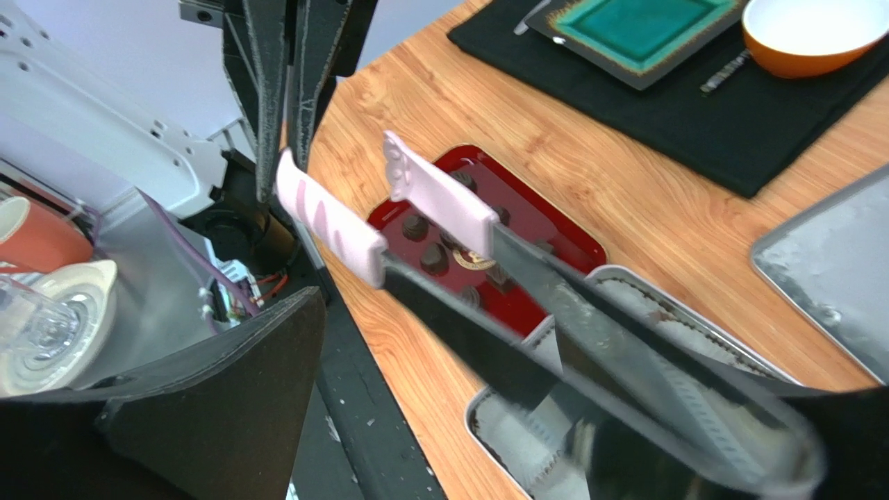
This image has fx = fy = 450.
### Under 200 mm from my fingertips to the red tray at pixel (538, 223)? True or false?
false

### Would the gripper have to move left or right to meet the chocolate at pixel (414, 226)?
left

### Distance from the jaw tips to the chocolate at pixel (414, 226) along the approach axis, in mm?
254 mm

